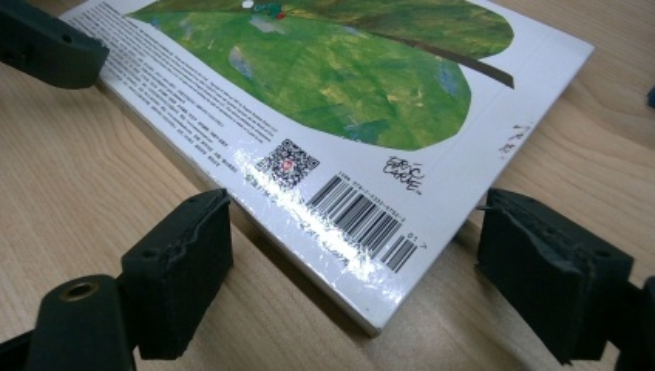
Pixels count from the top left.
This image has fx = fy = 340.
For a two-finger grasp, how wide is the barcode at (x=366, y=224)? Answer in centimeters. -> about 1.1 cm
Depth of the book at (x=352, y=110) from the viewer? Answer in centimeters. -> about 10.3 cm
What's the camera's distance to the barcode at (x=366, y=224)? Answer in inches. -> about 3.3 in
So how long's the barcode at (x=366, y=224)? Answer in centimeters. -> about 2.2 cm
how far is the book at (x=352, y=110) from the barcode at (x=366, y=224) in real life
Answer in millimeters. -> about 37 mm
